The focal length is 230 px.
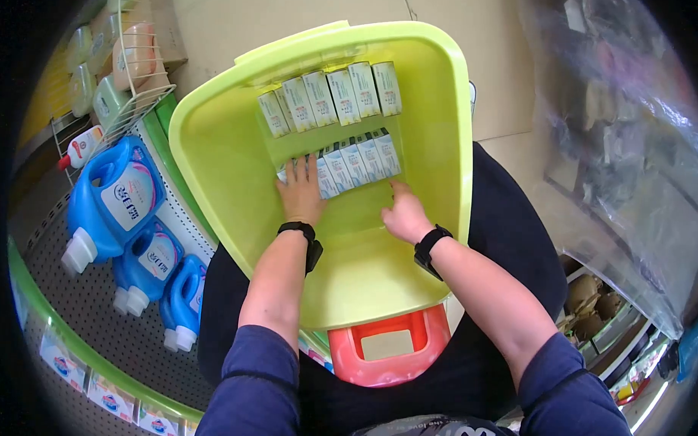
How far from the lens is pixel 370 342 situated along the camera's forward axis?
1.335 m

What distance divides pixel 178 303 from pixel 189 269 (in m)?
0.089

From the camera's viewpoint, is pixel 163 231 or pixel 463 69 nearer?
pixel 463 69

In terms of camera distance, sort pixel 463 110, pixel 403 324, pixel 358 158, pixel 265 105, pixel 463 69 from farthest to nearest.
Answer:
pixel 403 324 → pixel 358 158 → pixel 265 105 → pixel 463 110 → pixel 463 69

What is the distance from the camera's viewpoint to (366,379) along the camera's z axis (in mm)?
403

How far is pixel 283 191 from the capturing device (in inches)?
18.51

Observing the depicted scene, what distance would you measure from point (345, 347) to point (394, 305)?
145mm

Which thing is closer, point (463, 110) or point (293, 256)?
point (463, 110)

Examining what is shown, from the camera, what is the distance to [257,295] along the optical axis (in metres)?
0.267

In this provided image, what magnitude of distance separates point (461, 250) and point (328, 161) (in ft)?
1.044

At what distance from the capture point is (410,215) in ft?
1.181

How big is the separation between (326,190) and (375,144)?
0.484 feet

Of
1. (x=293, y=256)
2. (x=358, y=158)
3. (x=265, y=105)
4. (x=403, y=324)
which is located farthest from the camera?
(x=403, y=324)

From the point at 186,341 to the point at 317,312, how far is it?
330mm

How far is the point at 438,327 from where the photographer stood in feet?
1.524

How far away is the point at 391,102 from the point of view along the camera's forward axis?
1.180ft

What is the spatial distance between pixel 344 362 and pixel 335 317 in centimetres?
10.6

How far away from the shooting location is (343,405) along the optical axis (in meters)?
0.301

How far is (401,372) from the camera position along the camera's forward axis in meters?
0.404

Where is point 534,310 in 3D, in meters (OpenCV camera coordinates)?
(0.203, 0.100, 0.182)

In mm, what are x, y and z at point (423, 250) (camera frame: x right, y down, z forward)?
(110, 48, 335)

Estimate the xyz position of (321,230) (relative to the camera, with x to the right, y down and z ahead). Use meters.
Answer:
(-0.079, 0.037, 0.672)

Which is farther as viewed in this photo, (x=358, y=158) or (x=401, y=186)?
(x=358, y=158)
